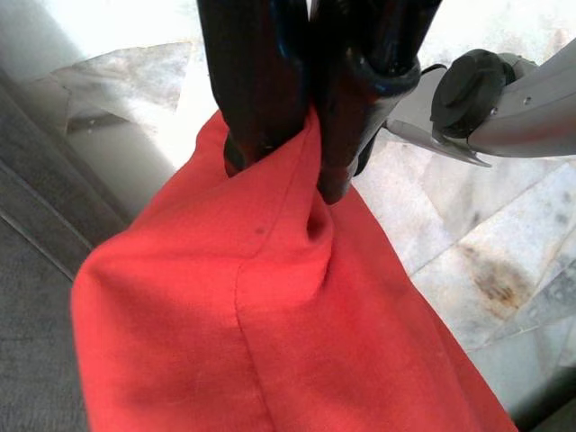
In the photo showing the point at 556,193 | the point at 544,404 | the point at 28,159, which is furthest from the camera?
the point at 544,404

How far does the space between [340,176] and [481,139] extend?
0.31m

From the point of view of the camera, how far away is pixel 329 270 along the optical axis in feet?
0.32

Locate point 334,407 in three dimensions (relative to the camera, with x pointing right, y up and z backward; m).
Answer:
(0.010, -0.045, -0.082)

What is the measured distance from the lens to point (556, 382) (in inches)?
37.21

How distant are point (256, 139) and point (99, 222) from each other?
342 millimetres

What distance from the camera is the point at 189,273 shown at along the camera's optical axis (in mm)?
78

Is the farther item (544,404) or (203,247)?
(544,404)

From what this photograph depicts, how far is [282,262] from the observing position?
0.08 meters

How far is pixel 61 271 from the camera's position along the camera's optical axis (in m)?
0.28

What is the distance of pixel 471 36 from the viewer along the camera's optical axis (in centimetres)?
68.8

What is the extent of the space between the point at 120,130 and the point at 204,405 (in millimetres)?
630

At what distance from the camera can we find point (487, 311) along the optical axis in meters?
0.85

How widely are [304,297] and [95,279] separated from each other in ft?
0.17

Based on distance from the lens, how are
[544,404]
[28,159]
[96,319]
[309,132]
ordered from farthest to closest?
[544,404] → [28,159] → [96,319] → [309,132]

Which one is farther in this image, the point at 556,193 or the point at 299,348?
the point at 556,193

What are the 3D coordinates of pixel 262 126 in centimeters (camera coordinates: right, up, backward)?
(-0.5, 1.5, -6.2)

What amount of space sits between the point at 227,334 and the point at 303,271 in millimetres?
22

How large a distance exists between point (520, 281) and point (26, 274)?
970mm

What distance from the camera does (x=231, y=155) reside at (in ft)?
0.27

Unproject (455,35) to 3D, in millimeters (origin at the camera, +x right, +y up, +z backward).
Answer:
(322, 347, -682)

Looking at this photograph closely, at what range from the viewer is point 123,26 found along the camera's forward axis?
580 mm

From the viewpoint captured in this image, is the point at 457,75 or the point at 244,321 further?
the point at 457,75
